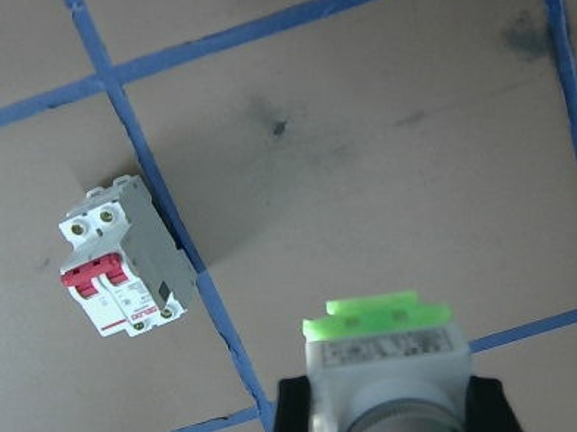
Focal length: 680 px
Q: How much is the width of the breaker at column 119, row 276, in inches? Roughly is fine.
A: It's about 3 inches across.
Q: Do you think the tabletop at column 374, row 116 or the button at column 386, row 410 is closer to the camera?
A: It looks like the button is nearer.
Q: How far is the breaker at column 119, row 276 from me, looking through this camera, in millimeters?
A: Depth: 363 millimeters.
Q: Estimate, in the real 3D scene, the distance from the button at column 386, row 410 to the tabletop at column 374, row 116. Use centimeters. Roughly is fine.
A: 27 centimeters
